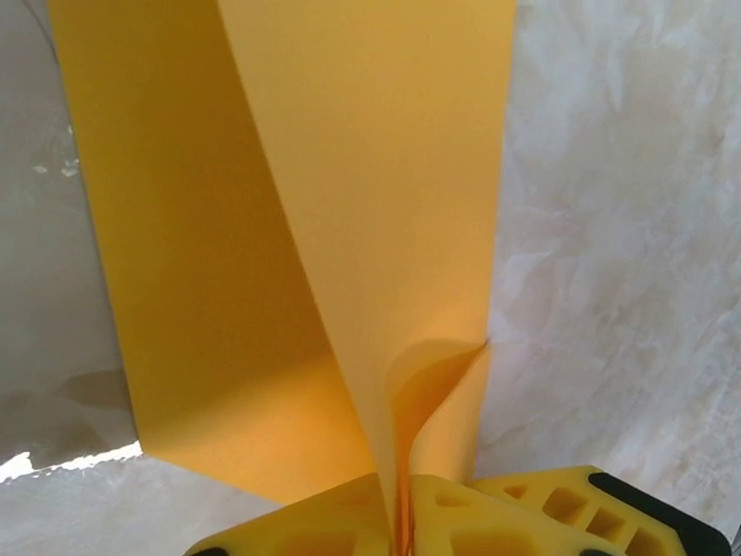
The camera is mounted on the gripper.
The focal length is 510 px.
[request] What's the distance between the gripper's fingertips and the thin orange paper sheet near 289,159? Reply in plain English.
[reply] The straight-line distance between the gripper tips and the thin orange paper sheet near 289,159 is 6.6cm.
